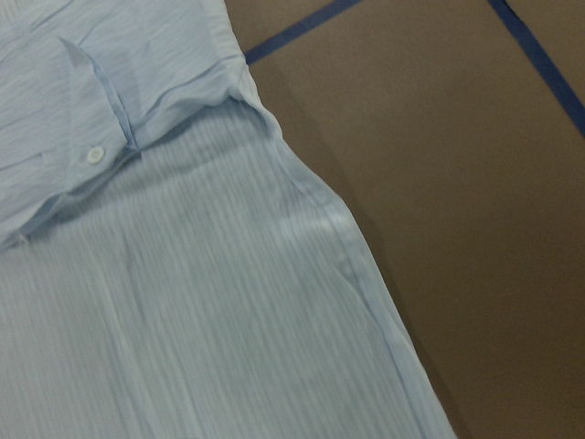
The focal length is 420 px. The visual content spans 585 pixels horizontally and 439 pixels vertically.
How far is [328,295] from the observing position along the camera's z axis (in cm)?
23.6

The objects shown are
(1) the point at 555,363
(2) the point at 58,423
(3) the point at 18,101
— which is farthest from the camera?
(3) the point at 18,101

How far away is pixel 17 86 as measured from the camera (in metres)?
0.307

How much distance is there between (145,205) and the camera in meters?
0.271

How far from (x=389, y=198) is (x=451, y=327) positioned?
0.258 ft

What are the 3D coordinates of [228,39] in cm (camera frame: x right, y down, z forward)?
(-4.1, -11.3, 26.9)

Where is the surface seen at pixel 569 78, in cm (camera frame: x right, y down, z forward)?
(15.4, -7.8, 23.5)

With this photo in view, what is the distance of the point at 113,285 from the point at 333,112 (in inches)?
6.89

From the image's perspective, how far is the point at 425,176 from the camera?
0.796ft

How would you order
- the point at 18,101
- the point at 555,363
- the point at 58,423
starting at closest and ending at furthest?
the point at 555,363, the point at 58,423, the point at 18,101

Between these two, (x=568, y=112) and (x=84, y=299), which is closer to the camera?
(x=568, y=112)

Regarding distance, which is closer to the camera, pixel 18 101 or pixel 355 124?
pixel 355 124

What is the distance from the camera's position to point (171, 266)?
0.856 ft

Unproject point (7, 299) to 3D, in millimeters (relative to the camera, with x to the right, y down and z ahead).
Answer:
(-191, 54, 281)

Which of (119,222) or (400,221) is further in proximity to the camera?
(119,222)

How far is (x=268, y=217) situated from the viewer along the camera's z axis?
254mm

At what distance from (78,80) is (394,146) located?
0.223 meters

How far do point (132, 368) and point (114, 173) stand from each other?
124 mm

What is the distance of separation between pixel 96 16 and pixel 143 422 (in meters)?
0.276

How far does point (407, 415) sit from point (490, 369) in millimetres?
50

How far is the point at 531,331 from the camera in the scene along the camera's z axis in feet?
0.723

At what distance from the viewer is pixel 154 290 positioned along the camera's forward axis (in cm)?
26.1

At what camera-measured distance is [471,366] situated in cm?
22.4
